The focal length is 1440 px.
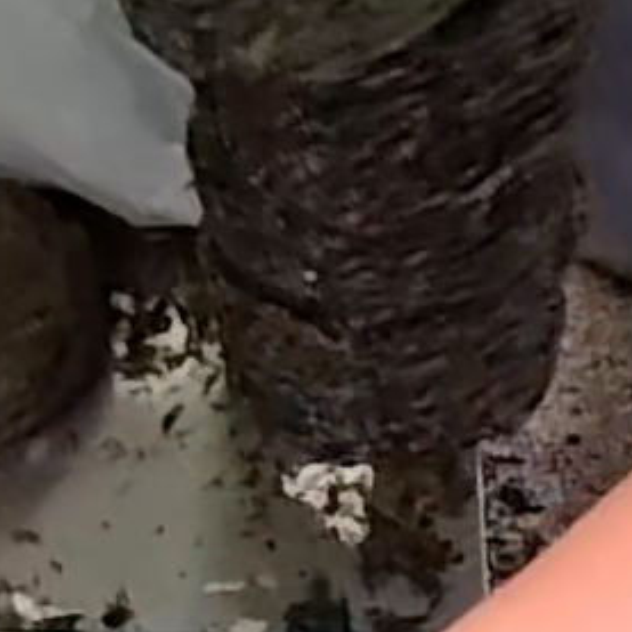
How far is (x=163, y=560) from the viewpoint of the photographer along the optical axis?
0.803m

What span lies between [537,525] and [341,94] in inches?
38.50

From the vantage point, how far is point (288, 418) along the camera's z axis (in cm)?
84.1

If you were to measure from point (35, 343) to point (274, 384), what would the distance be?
0.447ft

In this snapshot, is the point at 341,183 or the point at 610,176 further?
the point at 610,176

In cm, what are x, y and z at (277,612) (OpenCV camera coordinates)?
(-2.2, 16.3, 78.1)

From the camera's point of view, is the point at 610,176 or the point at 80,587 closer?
the point at 80,587

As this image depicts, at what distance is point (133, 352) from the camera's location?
35.66 inches

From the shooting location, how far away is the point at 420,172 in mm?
694

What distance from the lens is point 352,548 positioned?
802 mm

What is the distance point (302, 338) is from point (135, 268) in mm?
207

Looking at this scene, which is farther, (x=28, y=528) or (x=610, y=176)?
(x=610, y=176)

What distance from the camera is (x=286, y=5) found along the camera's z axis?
67.5 cm

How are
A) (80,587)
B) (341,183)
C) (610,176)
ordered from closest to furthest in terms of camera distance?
1. (341,183)
2. (80,587)
3. (610,176)

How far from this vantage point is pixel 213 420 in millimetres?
863

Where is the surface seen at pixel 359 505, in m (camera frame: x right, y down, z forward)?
(0.025, 0.108, 0.818)

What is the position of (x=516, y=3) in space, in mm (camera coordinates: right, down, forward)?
(91, -140, 660)

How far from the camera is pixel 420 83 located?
0.657 metres

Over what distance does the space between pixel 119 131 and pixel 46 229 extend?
2.99 inches

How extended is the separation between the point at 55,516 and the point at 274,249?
21.0 cm

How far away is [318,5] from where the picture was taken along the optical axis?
665 millimetres

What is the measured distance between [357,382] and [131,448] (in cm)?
15.6

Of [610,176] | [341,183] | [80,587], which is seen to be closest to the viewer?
[341,183]
